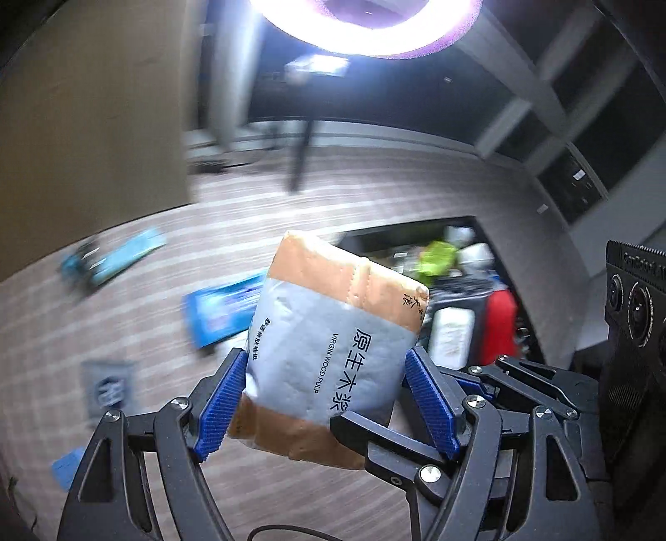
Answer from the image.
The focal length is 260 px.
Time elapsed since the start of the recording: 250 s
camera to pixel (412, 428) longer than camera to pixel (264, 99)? No
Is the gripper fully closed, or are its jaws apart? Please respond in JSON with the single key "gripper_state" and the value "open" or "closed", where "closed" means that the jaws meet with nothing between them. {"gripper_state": "open"}
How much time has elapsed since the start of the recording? 250 seconds
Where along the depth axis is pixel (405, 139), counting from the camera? About 22.0 inches from the camera.
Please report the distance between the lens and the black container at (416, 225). 14.2 inches.
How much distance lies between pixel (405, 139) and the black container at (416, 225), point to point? Approximately 13.7 inches.
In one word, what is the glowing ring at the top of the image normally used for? Lighting
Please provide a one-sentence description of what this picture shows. A black robotic gripper with blue ridged pads holds a white and orange package above a striped surface, with a black container of assorted items and a bright ring light in the background.
